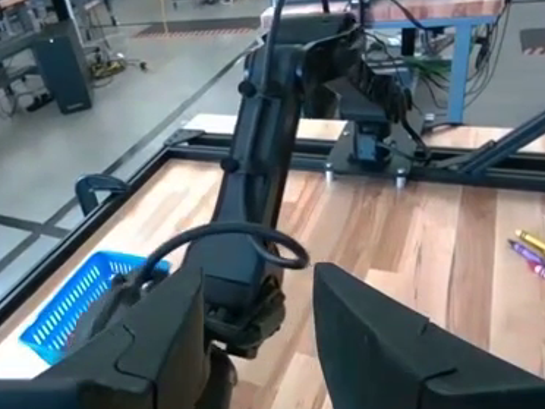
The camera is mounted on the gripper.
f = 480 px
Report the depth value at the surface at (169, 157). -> 87.9 centimetres
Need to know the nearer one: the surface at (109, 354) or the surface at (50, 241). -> the surface at (109, 354)
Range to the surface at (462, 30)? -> 155.7 centimetres
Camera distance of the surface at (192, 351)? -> 8.3 centimetres
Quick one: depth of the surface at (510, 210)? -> 65.2 centimetres
